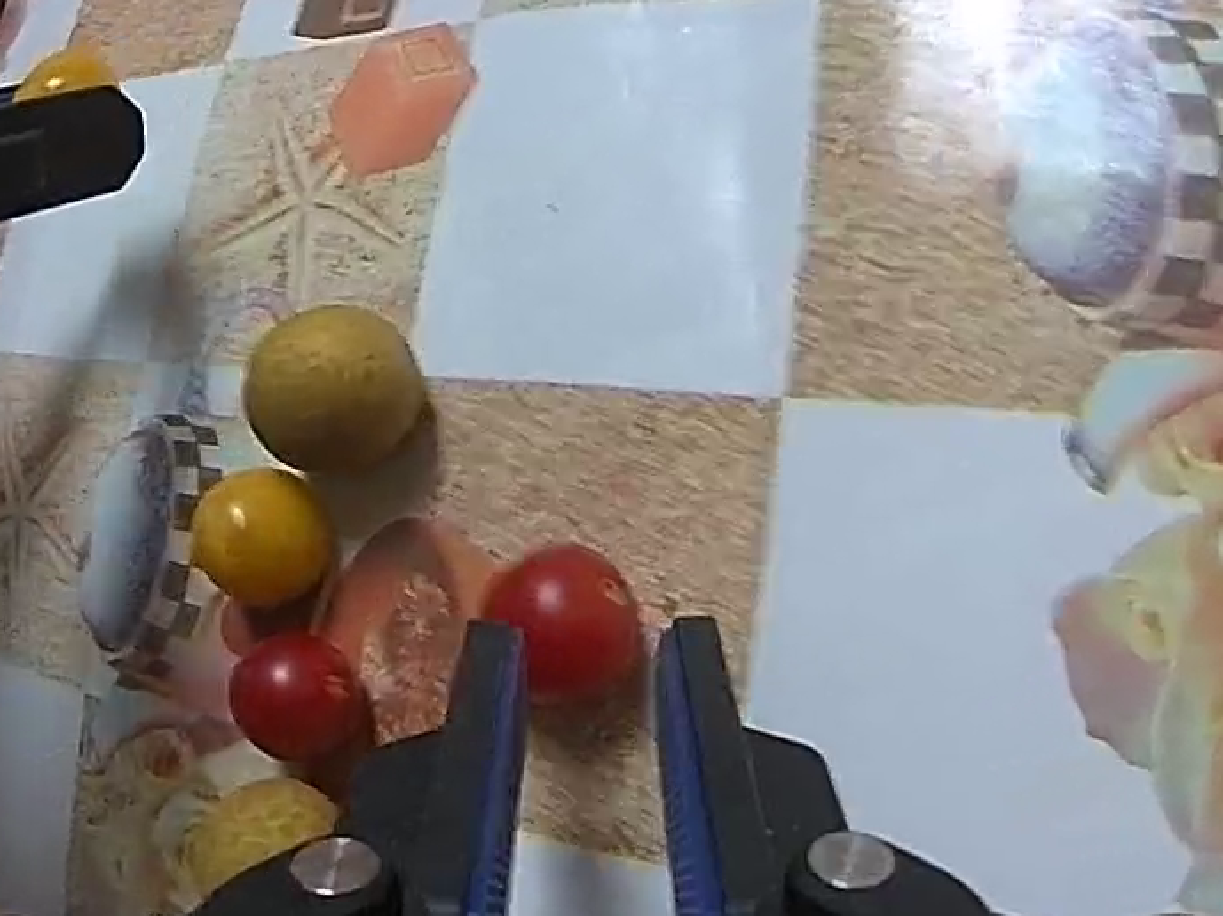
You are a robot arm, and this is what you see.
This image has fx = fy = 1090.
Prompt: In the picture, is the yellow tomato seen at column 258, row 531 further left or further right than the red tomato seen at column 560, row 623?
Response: left

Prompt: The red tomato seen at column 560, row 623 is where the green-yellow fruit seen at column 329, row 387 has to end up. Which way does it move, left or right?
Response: right

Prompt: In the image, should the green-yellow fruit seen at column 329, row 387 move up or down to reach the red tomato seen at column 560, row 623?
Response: down

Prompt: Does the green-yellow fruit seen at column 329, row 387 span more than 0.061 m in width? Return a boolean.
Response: False

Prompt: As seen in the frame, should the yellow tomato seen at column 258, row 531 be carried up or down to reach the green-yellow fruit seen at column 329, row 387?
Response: up

